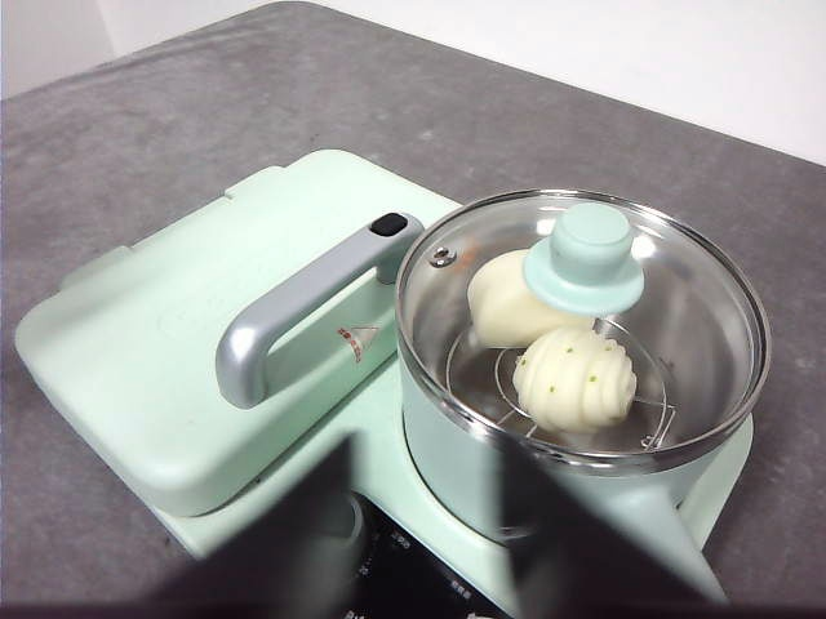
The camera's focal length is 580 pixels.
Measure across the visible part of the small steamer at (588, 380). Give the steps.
Real span ~ 13.6 cm
Edges: (398, 341), (749, 413)
Apparent span = sqrt((749 - 398)**2 + (413 - 341)**2) = 358 px
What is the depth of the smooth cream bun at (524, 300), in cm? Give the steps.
Real span ~ 4.6 cm
Edges: (509, 253), (536, 338)
Apparent span = sqrt((536 - 509)**2 + (338 - 253)**2) = 89 px
Distance = focal length * real span / apparent span = 580 * 4.6 / 89 = 30.0 cm
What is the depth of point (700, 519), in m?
0.278
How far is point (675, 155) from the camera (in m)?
0.604
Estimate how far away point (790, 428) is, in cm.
37.6
